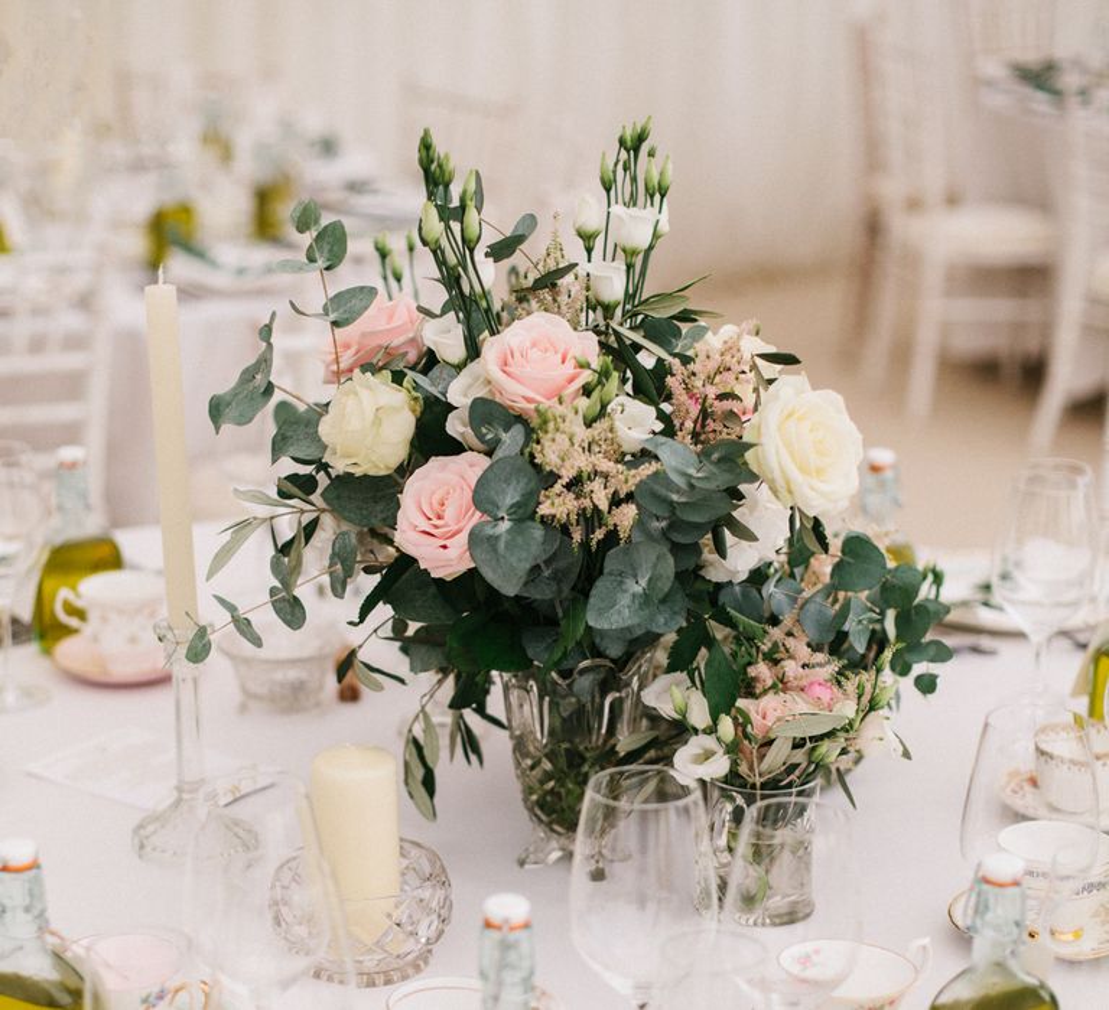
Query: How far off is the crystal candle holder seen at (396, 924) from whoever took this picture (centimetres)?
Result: 152.7cm
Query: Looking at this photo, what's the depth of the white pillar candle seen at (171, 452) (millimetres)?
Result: 1644mm
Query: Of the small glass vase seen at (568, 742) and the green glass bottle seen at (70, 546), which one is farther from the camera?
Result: The green glass bottle
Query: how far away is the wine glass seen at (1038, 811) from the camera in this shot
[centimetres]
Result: 165.0cm
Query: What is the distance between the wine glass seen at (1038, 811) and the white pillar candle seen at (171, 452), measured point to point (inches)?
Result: 24.5in
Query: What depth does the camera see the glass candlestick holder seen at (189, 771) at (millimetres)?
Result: 1682mm
